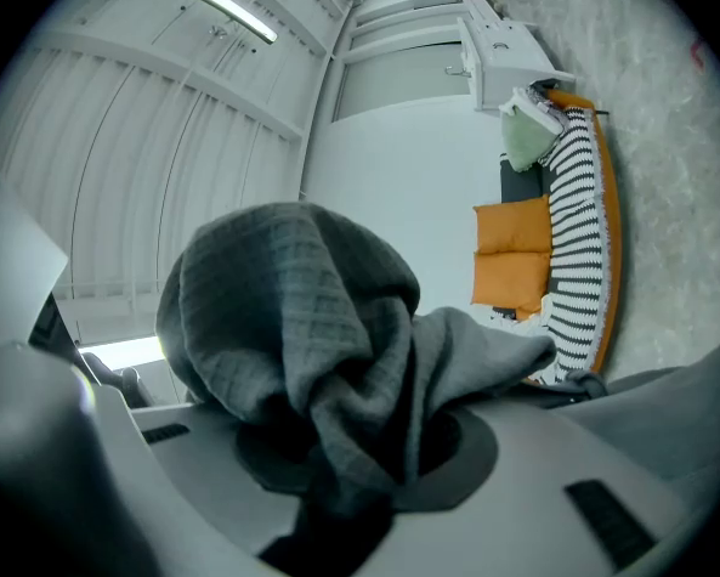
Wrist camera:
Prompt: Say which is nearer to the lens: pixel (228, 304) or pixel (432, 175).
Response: pixel (228, 304)

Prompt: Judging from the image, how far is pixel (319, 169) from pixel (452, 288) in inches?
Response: 60.1

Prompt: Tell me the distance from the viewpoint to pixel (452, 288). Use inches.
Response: 42.4

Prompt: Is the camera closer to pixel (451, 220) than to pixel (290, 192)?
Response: yes

